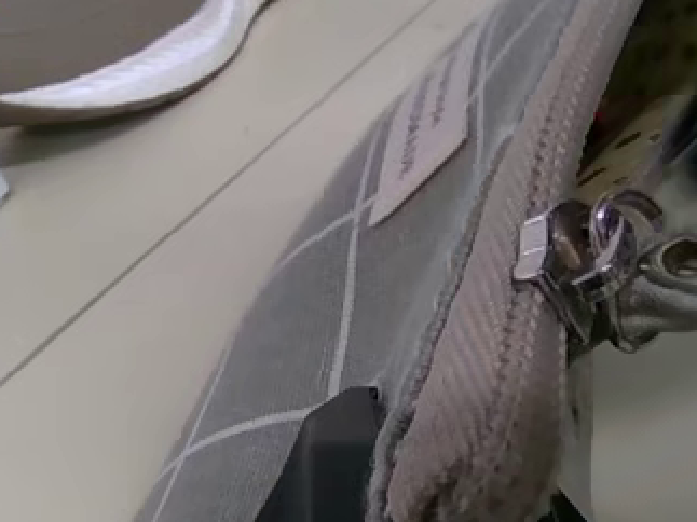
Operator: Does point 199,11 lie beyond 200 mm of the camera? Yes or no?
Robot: Yes.
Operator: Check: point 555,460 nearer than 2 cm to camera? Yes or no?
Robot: No.
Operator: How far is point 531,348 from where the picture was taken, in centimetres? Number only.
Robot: 6.2
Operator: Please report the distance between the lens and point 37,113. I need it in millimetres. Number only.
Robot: 344
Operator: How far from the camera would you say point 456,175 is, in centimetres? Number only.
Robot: 12.2
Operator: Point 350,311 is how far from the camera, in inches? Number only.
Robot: 4.8
